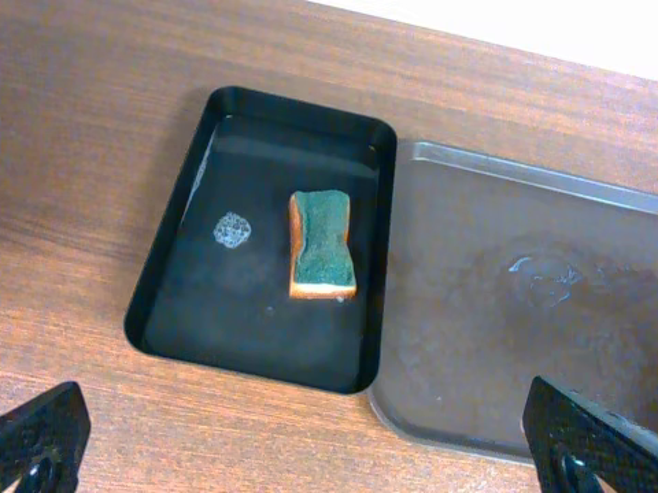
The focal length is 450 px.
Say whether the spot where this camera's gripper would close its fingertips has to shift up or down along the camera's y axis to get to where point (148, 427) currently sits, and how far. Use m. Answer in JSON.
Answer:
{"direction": "down", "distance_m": 0.097}

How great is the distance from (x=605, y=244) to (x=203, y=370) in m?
0.421

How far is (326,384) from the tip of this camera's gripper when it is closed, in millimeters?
268

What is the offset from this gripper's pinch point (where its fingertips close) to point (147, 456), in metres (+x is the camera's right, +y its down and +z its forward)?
(-0.123, 0.114, 0.210)

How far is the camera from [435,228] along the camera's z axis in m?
0.444

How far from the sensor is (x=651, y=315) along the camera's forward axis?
443mm

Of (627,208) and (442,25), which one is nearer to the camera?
(627,208)

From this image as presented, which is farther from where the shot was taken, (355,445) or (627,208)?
(627,208)

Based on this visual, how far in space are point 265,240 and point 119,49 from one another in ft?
0.946

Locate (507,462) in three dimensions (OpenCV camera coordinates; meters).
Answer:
(0.139, 0.169, 0.351)

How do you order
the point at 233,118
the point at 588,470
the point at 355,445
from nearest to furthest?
1. the point at 588,470
2. the point at 355,445
3. the point at 233,118

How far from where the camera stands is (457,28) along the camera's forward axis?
60.3cm

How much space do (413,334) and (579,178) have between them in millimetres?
277

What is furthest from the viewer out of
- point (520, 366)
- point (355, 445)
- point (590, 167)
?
point (590, 167)

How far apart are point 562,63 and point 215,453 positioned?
64.4cm

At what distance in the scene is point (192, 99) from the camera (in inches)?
18.42

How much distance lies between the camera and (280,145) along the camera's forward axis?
17.94 inches

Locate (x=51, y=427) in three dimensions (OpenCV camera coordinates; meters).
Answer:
(-0.052, 0.034, 0.080)

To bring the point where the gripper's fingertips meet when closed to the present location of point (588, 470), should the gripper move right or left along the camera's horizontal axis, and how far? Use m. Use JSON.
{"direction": "right", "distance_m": 0.051}

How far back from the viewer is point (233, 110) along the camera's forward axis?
450mm

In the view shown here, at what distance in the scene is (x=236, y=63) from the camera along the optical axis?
0.506 m

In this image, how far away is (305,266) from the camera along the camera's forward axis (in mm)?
365

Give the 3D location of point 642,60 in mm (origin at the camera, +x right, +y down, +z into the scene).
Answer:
(427, -254, 621)

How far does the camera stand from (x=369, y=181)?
456 millimetres

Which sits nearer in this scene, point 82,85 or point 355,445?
point 355,445

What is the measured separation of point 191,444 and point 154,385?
51 millimetres

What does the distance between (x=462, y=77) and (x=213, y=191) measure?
1.162 feet
